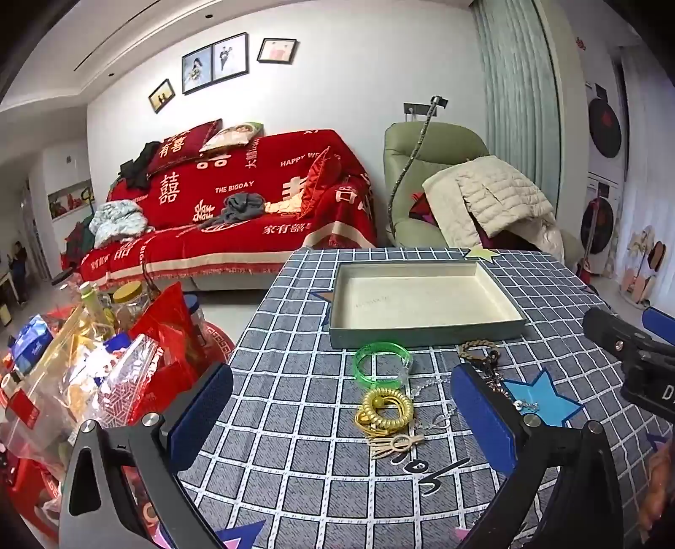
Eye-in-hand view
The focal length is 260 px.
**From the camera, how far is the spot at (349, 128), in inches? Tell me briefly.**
The camera sees the spot at (349, 128) at a depth of 66.3 in.

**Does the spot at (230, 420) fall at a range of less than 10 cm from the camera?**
nope

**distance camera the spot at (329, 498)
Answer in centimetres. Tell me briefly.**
Looking through the camera, the spot at (329, 498) is about 17.3 cm away.

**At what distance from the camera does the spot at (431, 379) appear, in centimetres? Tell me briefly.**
The distance from the camera to the spot at (431, 379) is 29.0 cm.

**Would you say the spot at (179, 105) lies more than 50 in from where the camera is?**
yep

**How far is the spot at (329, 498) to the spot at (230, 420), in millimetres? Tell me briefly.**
The estimated distance from the spot at (230, 420) to the spot at (329, 498) is 141 mm.

